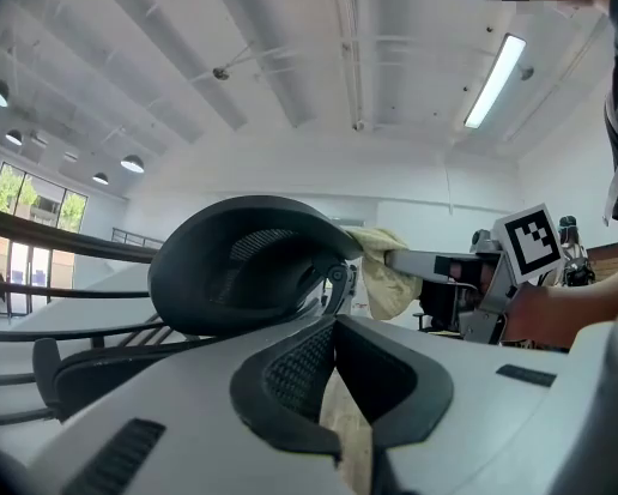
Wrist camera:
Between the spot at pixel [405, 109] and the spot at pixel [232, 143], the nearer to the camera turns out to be the spot at pixel [405, 109].
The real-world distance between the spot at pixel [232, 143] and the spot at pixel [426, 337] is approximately 469 cm.
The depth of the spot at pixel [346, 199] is 291 cm.
